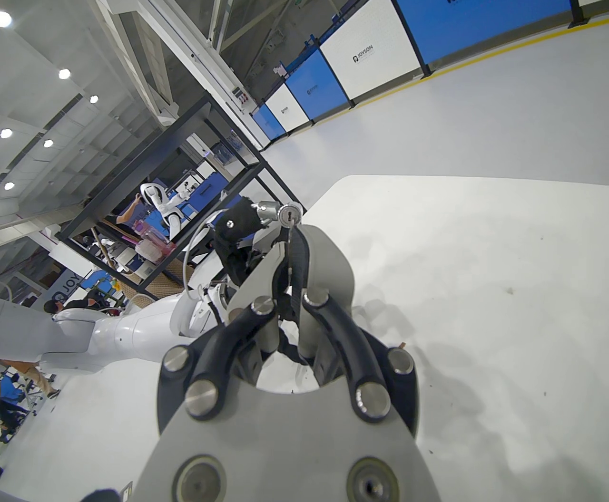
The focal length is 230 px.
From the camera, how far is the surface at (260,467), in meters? 0.046 m
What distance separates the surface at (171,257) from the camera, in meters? 0.955 m
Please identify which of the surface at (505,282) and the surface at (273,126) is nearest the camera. The surface at (505,282)
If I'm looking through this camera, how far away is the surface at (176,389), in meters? 0.064 m
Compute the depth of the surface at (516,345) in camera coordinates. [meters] 0.205 m
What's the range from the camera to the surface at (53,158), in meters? 4.800 m
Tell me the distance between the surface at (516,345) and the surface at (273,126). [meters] 6.536 m
